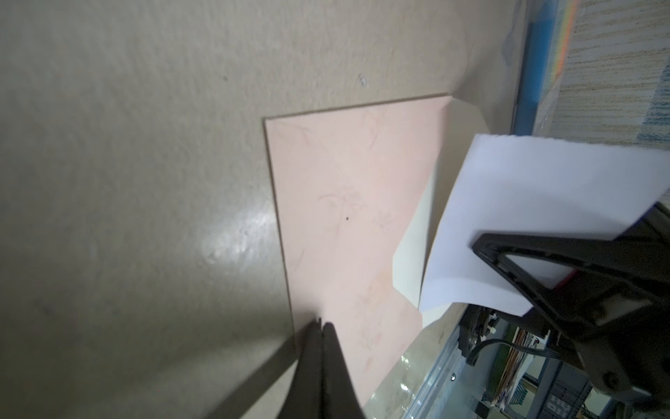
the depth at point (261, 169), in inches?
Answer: 2.6 inches
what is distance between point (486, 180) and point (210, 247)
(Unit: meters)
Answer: 0.140 meters
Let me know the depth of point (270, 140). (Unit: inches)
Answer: 2.6 inches
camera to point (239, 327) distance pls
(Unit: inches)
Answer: 2.9 inches
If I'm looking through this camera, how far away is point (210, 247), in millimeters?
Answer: 62 millimeters
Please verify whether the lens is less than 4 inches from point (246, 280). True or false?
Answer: true
